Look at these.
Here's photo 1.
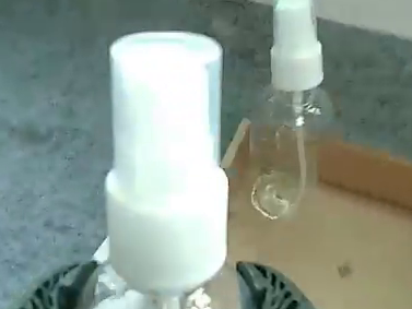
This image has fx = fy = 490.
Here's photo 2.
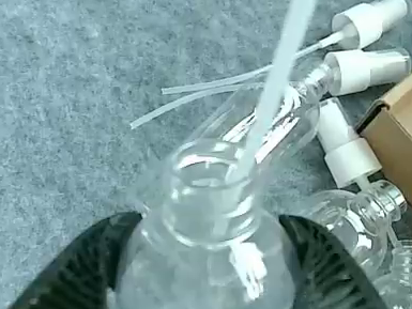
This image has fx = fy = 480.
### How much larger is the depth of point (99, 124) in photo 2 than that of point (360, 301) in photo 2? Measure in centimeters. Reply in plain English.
Roughly 14.9 cm.

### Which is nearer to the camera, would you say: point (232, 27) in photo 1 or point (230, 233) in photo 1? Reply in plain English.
Pretty sure it's point (230, 233) in photo 1.

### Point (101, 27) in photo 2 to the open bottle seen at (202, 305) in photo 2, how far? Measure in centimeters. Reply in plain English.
Straight line: 18.7 cm.

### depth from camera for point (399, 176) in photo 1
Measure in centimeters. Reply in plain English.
Point (399, 176) in photo 1 sits about 28.8 cm away.

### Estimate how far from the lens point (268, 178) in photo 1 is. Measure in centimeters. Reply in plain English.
Somewhere near 30.4 cm.

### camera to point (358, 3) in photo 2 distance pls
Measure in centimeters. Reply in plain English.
Estimated at 27.5 cm.

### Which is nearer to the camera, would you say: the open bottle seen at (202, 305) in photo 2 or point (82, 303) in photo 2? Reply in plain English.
Closer: point (82, 303) in photo 2

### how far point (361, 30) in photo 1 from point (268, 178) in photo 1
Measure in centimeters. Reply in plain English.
Straight line: 17.1 cm.

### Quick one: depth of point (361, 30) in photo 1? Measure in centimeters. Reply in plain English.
I'd say 40.2 cm.

